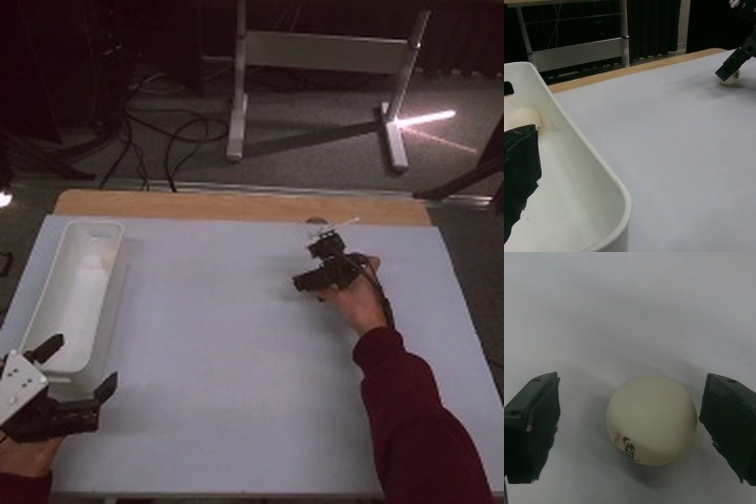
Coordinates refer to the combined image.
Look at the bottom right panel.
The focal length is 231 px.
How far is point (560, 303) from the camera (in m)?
0.146
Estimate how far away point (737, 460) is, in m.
0.073
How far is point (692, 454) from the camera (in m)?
0.120
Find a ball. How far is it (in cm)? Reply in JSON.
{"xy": [650, 418], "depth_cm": 8.8}
